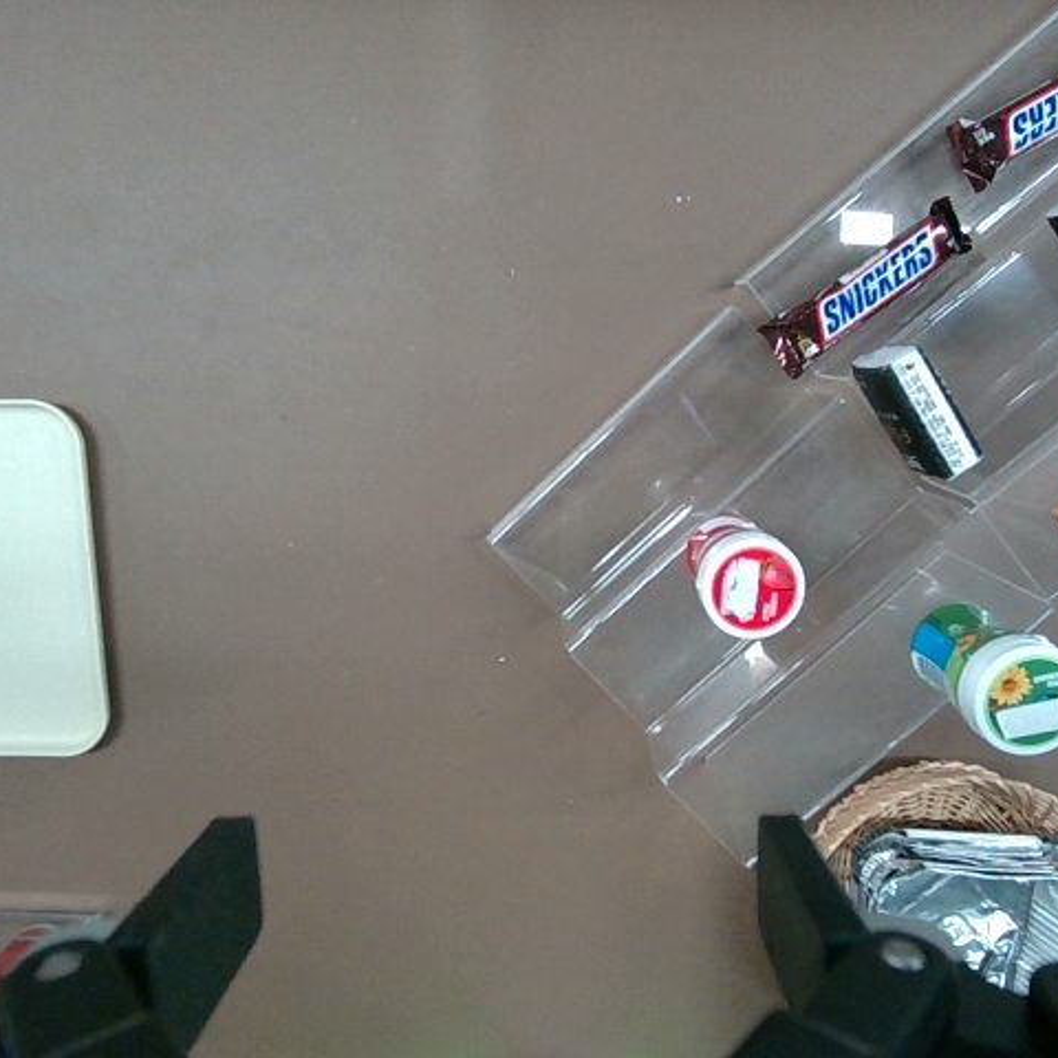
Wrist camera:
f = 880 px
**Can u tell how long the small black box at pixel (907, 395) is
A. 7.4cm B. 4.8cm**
A. 7.4cm

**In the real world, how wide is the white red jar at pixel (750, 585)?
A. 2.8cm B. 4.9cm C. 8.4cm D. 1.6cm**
B. 4.9cm

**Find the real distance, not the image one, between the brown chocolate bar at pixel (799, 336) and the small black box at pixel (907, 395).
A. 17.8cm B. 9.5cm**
B. 9.5cm

